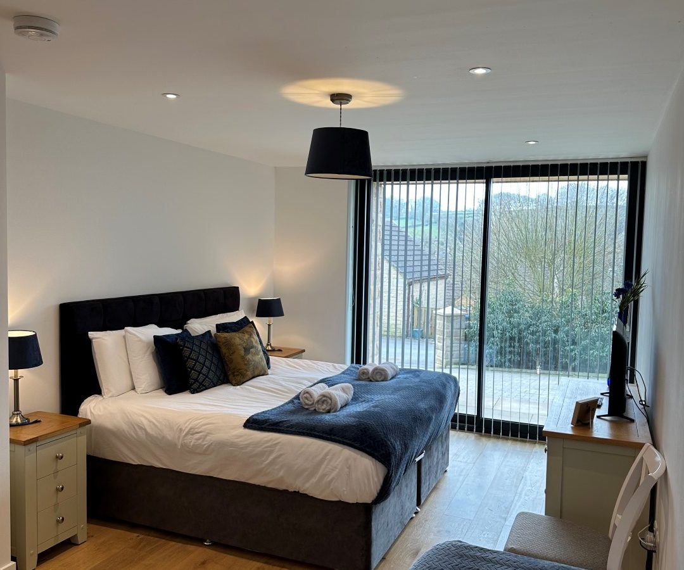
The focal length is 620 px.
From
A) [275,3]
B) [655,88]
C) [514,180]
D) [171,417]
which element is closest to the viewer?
[275,3]

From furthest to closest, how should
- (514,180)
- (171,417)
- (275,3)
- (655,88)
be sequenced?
1. (514,180)
2. (171,417)
3. (655,88)
4. (275,3)

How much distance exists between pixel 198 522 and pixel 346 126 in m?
2.67

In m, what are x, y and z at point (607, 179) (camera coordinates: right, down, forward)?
(2.25, -0.89, 5.29)

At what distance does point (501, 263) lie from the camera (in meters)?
5.68

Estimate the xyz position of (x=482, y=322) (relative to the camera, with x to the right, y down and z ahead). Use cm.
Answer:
(130, 35, 580)

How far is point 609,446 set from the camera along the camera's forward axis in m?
2.97

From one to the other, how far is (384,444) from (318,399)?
0.56m

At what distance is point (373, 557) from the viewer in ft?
10.8

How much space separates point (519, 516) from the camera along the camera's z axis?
291 centimetres

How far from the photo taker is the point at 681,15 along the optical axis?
82.4 inches

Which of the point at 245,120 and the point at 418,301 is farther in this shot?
the point at 418,301

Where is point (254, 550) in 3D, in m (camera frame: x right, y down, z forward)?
(-0.49, 1.49, 3.50)

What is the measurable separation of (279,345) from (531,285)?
103 inches

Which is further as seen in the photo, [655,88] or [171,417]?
[171,417]

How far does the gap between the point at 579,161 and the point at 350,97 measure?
278cm

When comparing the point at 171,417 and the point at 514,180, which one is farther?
the point at 514,180

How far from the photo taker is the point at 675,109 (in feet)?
9.48

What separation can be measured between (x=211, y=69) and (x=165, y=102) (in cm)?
81

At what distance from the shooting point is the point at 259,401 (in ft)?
13.2

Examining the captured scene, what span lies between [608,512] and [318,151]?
7.61 ft

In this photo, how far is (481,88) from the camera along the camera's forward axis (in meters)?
3.12

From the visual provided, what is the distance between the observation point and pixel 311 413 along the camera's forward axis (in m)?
3.60
